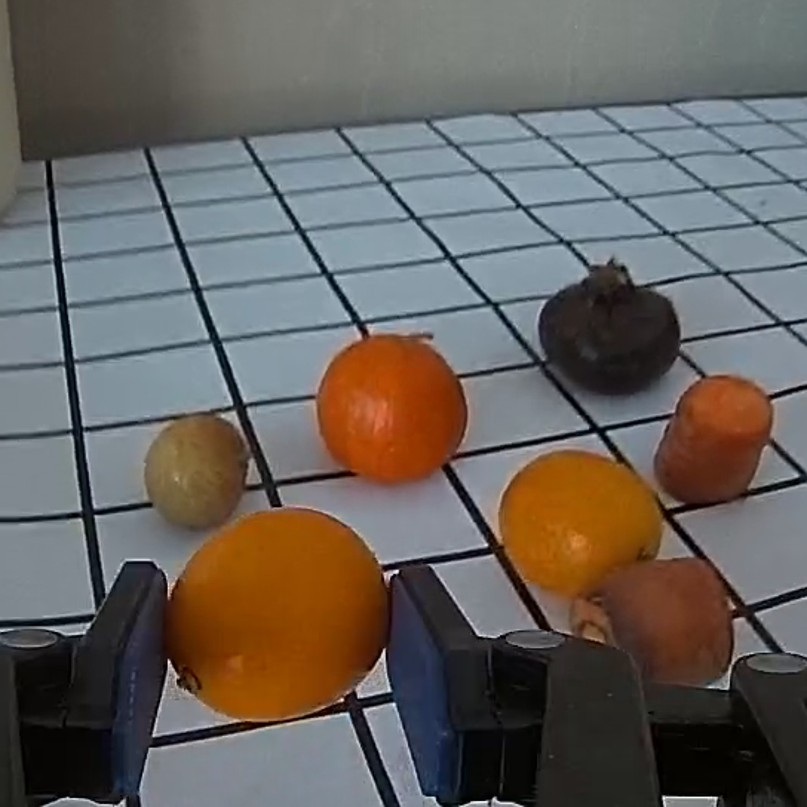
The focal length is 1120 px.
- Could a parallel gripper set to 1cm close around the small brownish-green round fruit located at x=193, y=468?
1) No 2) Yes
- 1)
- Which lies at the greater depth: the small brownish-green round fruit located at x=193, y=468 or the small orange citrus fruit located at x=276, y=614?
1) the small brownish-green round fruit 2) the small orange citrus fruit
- 1)
